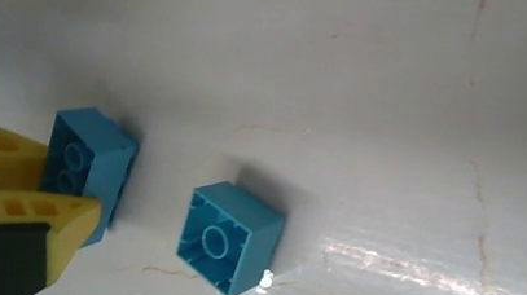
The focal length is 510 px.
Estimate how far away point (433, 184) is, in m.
0.165
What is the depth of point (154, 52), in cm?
22.6
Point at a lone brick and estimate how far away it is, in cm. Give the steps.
Location: (231, 238)
Endpoints: (210, 283), (246, 191)
Size in the image = sqrt((246 - 210)**2 + (283 - 191)**2) = 99 px
Physical size ~ 3.8 cm
Distance = focal length * physical size / size in the image = 510 * 3.8 / 99 = 19.6 cm
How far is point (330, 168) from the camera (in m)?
0.185
